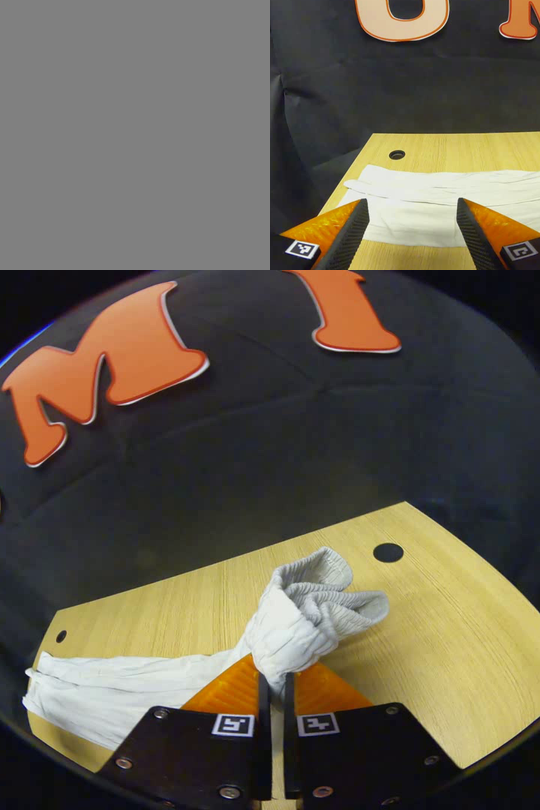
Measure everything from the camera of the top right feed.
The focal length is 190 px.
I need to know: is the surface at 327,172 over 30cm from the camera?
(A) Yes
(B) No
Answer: (A) Yes
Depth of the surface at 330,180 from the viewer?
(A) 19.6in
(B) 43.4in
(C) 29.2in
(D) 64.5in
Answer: (C) 29.2in
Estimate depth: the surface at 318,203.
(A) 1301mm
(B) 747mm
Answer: (B) 747mm
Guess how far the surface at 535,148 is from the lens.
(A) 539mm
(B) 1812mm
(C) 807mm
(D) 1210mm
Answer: (A) 539mm
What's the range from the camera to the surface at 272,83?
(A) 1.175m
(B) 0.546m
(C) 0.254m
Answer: (B) 0.546m
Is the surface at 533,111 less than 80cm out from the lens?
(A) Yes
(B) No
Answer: (A) Yes
